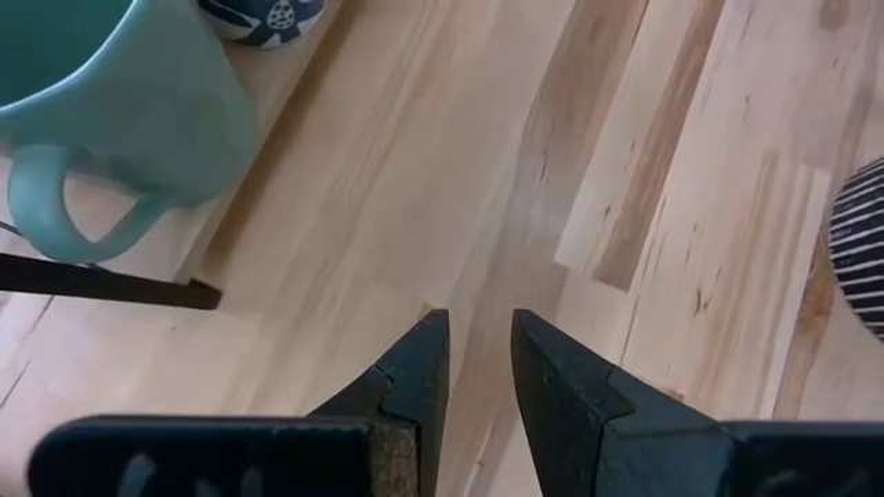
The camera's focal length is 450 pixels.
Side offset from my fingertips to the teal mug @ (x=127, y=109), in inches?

4.2 in to the left.

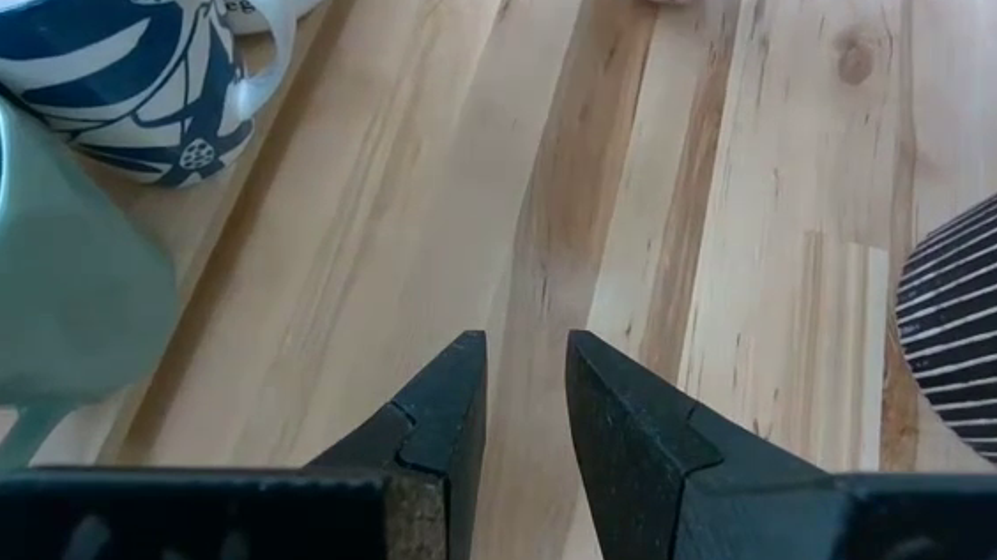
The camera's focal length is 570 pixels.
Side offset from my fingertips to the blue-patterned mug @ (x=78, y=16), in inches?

4.5 in to the left.

